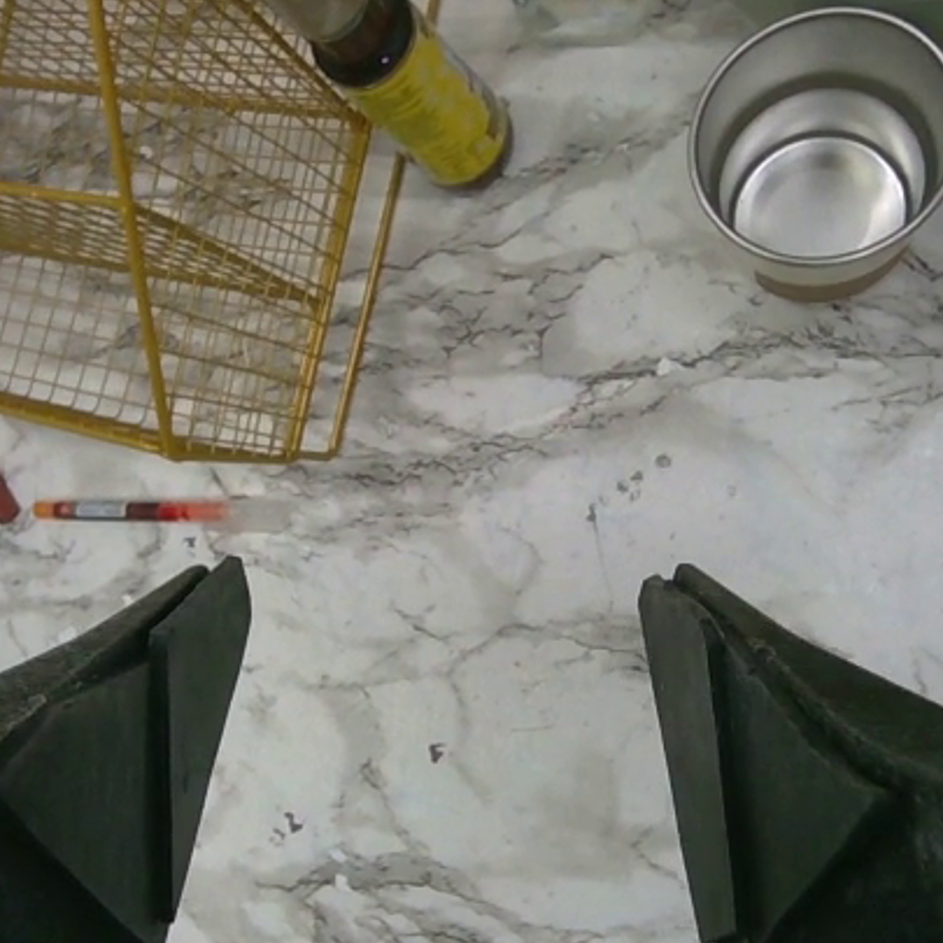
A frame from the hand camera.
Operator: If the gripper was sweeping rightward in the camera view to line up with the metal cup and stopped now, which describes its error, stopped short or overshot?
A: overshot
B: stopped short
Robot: B
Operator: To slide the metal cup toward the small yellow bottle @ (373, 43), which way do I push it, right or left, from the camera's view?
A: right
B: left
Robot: B
